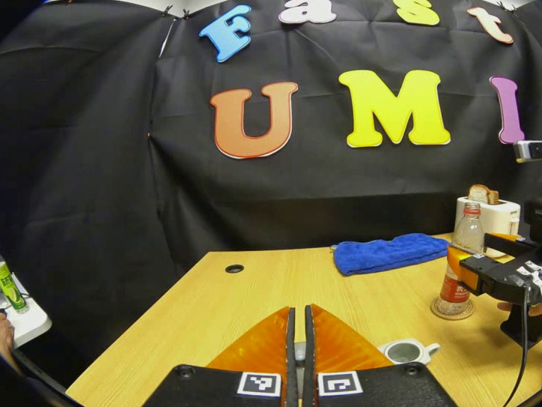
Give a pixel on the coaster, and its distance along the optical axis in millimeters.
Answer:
(466, 310), 275 millimeters

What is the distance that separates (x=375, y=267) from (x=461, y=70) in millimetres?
820

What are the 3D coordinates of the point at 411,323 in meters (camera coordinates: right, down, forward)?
(0.228, 0.229, 0.302)

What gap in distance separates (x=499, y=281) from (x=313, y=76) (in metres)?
0.791

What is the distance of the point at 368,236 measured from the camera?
0.684 metres

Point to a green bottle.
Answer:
(4,286)

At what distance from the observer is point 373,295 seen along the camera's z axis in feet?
1.368

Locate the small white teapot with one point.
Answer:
[406,350]

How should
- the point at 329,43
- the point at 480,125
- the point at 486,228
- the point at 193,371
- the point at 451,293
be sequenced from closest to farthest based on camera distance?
the point at 193,371 → the point at 451,293 → the point at 486,228 → the point at 480,125 → the point at 329,43

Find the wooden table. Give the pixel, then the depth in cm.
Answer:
[245,303], 45.2 cm

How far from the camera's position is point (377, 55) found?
59.6 centimetres

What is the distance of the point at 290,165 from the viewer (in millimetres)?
713

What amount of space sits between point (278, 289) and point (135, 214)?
1.878 ft

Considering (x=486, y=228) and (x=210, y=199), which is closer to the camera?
(x=486, y=228)

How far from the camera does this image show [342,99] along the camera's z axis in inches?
25.84

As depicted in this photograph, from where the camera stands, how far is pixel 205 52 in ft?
2.559

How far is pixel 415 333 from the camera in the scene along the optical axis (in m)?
0.273

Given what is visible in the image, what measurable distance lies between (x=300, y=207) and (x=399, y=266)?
34.6cm

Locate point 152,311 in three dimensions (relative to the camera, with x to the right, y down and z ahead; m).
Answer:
(-0.260, 0.252, 0.416)

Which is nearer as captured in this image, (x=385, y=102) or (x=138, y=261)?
(x=385, y=102)

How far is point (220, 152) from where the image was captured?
0.767 metres
